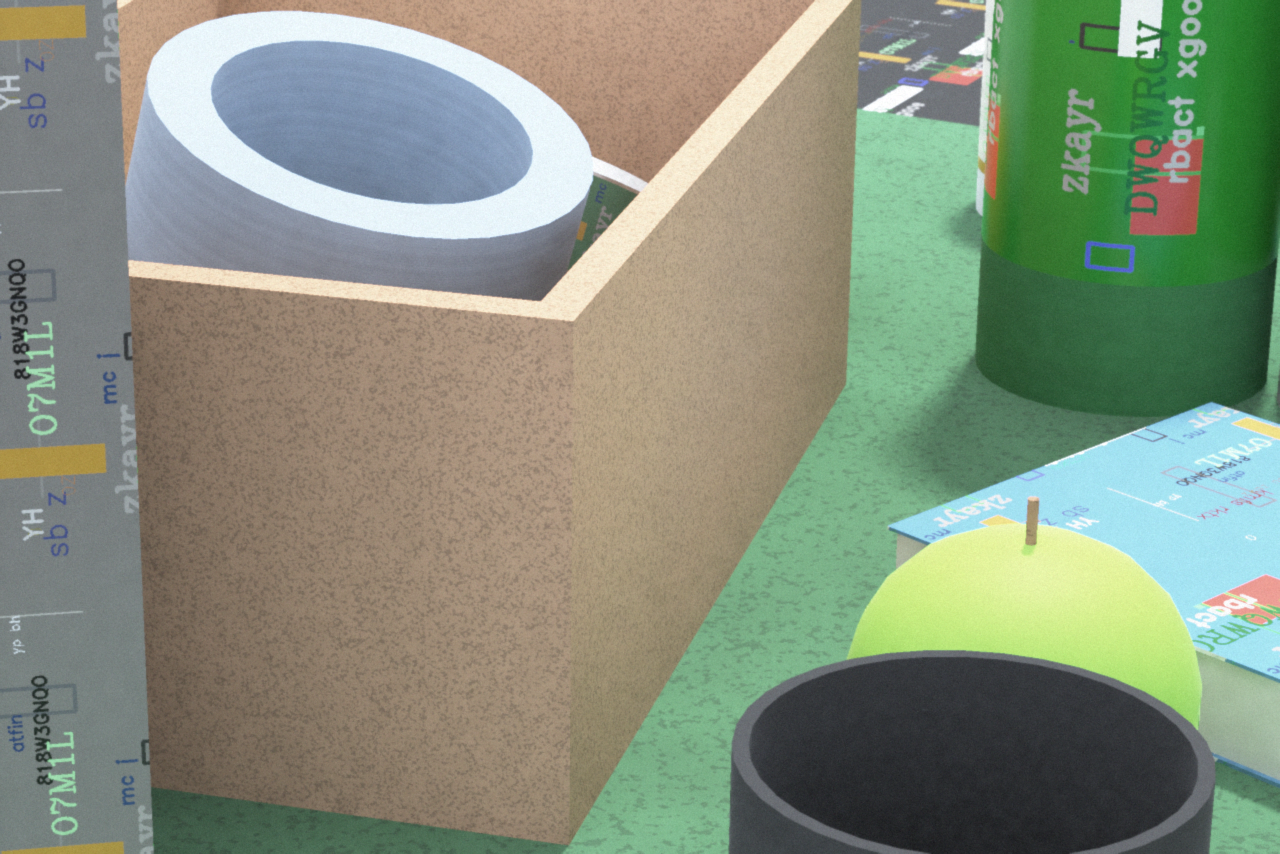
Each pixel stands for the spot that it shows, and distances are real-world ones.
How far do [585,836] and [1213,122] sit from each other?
328 millimetres

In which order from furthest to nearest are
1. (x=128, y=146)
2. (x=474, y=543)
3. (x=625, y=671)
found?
(x=128, y=146), (x=625, y=671), (x=474, y=543)

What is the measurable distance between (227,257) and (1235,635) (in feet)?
0.803

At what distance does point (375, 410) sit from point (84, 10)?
125 mm

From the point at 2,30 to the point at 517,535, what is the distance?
0.161m

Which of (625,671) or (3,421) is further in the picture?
(625,671)

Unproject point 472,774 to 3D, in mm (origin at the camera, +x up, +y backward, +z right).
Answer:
(-75, -720, -36)

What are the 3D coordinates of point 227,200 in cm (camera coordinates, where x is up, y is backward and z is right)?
(5.0, -73.2, -9.1)

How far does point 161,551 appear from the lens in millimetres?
721

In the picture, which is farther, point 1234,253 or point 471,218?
point 1234,253

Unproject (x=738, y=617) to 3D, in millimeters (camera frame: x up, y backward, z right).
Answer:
(-48, -833, 25)

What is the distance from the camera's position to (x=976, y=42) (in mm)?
3847

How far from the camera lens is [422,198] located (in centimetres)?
81.9

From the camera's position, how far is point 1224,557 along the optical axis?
0.806 metres

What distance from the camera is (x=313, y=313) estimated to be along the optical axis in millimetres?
692

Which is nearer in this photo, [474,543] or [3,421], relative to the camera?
[3,421]

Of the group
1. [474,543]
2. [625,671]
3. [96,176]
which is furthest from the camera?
[625,671]

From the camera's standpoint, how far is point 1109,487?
2.780 feet

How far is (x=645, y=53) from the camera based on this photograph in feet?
3.154

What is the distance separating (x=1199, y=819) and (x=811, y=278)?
0.369 metres

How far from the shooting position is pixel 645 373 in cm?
74.3

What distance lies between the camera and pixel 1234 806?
74.2 cm

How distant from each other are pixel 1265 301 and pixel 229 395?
387 mm
